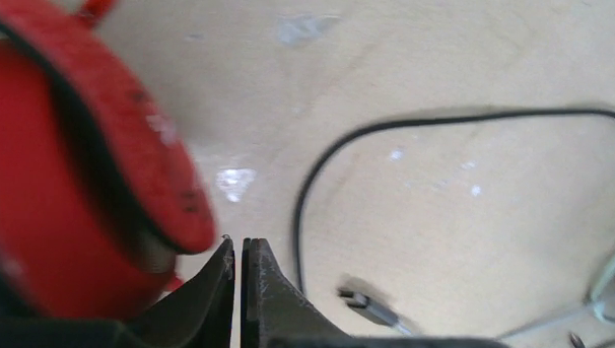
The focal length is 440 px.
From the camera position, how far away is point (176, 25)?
6.02 inches

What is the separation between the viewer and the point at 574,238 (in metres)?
0.35

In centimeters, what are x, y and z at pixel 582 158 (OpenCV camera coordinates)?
(18.0, -1.0, 30.0)

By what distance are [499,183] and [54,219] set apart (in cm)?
25.5

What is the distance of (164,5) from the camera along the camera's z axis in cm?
14.8

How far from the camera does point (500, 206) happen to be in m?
0.29

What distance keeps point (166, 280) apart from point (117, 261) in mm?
22

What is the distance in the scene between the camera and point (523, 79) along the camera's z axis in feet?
0.79

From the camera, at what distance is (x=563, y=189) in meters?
0.31

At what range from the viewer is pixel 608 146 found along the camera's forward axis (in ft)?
1.00

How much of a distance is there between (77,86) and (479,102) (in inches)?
7.96

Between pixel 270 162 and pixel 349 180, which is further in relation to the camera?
pixel 349 180

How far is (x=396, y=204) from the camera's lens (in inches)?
9.65

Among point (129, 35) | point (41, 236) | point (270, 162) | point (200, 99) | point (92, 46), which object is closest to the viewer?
point (41, 236)

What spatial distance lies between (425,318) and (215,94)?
8.97 inches

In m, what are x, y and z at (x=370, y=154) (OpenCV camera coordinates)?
(0.031, -0.010, 0.221)

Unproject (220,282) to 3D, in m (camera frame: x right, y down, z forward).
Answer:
(-0.022, 0.027, 0.106)

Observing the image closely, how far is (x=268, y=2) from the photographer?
0.16 metres

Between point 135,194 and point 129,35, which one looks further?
point 129,35

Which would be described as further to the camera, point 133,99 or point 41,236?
point 133,99

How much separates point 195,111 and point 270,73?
0.112 ft

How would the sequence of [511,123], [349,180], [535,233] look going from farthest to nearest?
[535,233], [511,123], [349,180]
